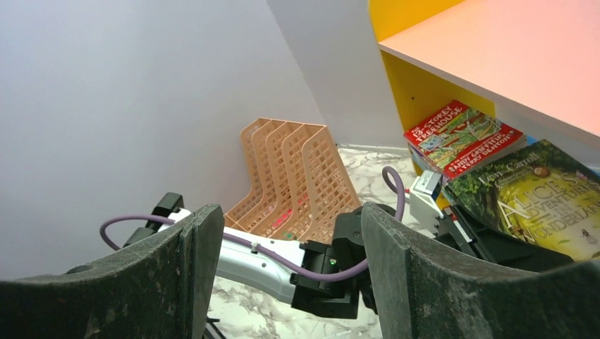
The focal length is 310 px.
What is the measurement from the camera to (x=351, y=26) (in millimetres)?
841

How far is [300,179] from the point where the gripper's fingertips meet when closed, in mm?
643

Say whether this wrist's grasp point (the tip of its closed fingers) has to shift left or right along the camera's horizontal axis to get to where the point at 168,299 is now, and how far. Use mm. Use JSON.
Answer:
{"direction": "left", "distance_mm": 34}

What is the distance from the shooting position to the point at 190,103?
84.6cm

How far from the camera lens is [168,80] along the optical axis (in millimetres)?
801

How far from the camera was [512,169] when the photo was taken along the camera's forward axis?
0.44 meters

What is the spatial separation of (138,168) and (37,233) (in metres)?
0.25

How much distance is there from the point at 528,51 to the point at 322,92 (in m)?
0.80

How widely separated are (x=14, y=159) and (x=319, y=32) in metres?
0.81

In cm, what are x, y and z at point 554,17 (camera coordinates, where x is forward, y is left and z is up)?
(35.0, -29.1, 17.8)

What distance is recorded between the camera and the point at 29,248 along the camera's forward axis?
66.4 cm

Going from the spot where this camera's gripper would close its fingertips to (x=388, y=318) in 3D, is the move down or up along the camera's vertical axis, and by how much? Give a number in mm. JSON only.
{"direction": "down", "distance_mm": 31}

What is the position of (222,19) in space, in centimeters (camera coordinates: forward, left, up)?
(87.3, 22.6, 43.5)

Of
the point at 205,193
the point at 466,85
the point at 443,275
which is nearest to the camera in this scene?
the point at 443,275

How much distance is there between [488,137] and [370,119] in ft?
1.71

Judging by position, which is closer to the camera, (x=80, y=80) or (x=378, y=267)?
(x=378, y=267)

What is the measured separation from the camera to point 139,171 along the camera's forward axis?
0.79m

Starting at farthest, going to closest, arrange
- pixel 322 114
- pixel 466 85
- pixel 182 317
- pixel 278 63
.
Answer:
1. pixel 322 114
2. pixel 278 63
3. pixel 466 85
4. pixel 182 317

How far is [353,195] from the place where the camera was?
80.1 centimetres

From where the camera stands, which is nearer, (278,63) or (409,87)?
(409,87)

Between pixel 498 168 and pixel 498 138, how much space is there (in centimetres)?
7.5

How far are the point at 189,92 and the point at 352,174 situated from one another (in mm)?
541

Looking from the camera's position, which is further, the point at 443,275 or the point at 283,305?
the point at 283,305

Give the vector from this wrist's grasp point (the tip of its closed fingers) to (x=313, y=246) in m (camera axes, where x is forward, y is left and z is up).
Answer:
(0.231, -0.020, -0.074)

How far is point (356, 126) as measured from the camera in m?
1.08

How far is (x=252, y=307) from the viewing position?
730 millimetres

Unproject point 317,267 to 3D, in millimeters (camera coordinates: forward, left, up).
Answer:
(355, -18, -111)
